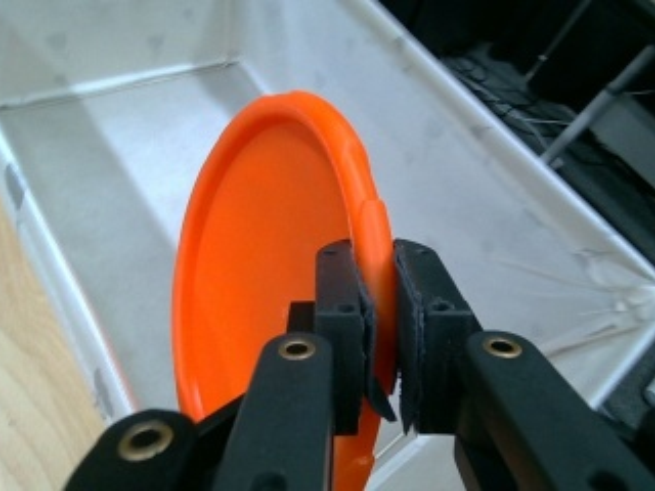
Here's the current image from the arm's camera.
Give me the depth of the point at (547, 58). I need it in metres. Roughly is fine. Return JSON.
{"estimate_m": 1.76}

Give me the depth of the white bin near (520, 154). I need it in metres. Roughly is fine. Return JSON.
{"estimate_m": 0.29}

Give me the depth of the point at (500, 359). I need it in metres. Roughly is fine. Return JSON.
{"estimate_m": 0.07}

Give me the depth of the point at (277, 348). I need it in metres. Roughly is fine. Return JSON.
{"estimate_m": 0.07}

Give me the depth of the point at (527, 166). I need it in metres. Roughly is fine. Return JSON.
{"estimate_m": 0.29}

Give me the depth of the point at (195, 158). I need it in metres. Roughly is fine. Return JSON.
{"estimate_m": 0.45}

